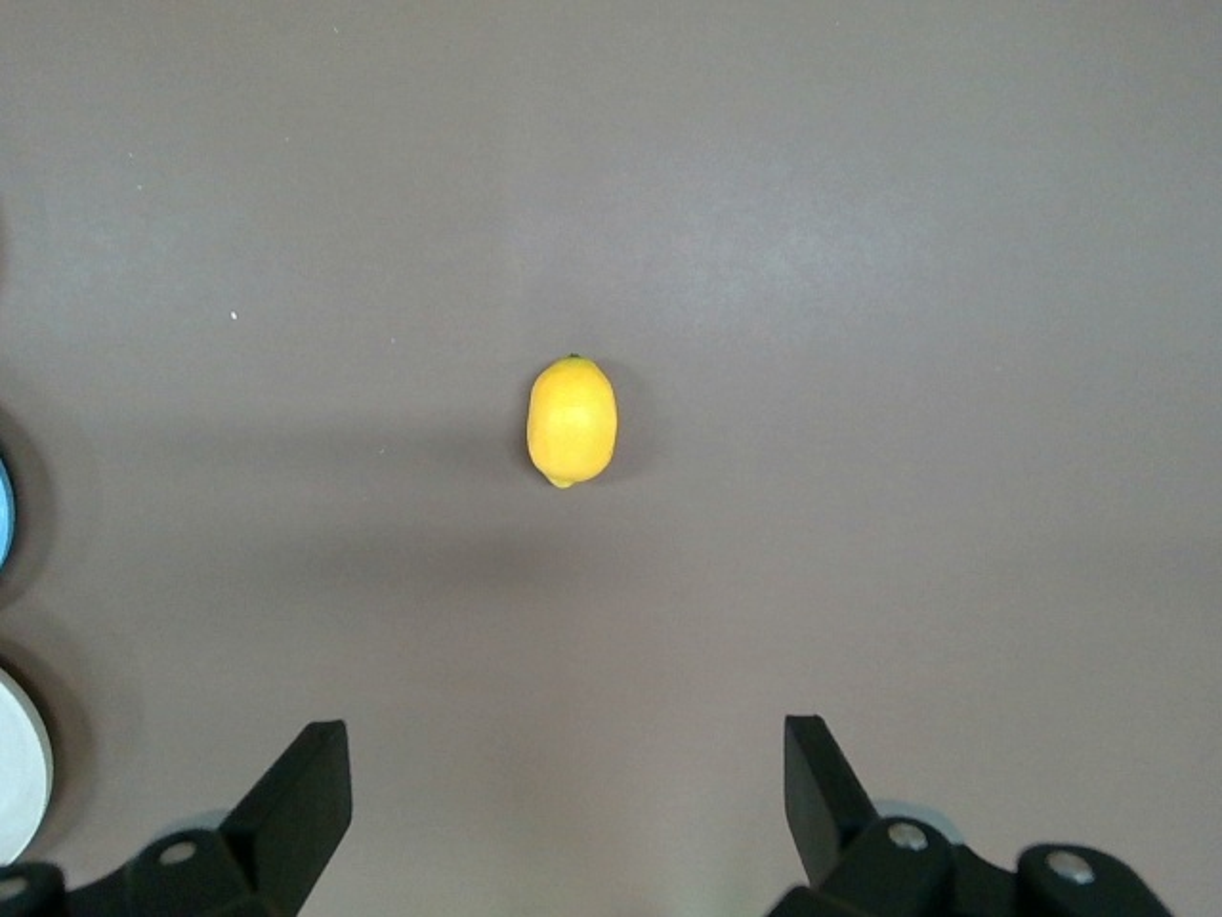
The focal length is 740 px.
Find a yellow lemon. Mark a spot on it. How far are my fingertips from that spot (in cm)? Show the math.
Where the fingertips would meet: pixel (567, 730), depth ≈ 16.4 cm
Yellow lemon: pixel (571, 421), depth ≈ 48.4 cm
Ahead = object depth - fingertip depth = 48.4 - 16.4 = 32.0 cm
Right of the fingertips ≈ -1.8 cm
Down from the fingertips ≈ -8.6 cm
Distance = sqrt(ahead^2 + right^2 + down^2) = sqrt(32.0^2 + (-1.8)^2 + (-8.6)^2) = 33.2 cm
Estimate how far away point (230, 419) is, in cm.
54.9
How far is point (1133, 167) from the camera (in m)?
0.508
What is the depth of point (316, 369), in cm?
54.2
